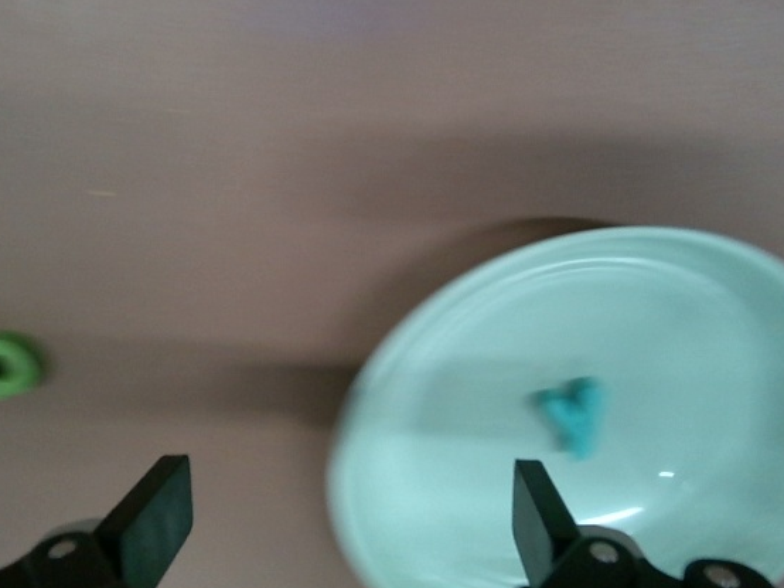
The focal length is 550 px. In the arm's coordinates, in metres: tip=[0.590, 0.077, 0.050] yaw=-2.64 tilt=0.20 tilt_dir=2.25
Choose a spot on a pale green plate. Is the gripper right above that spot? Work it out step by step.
Pale green plate: pixel (711, 346)
Spot straight below the gripper: (357, 410)
Gap right in the picture ~ 0.136 m
Gap up in the picture ~ 0.013 m
Picture right, in the arm's axes = (cos(yaw), sin(yaw)) = (cos(-2.64), sin(-2.64)) = (-0.877, -0.481)
Picture up, in the arm's axes = (-sin(yaw), cos(yaw)) = (0.481, -0.877)
Move = gap right * picture right + gap up * picture up = 0.136 * (-0.877, -0.481) + 0.013 * (0.481, -0.877) = (-0.113, -0.077) m
Target = tip + move = (0.590, 0.077) + (-0.113, -0.077) = (0.477, 0.000) m
Distance to move = sqrt((-0.113)**2 + (-0.077)**2) = 0.137 m
Lined up (within 0.02 m)? 0.137 >= 0.02, so no
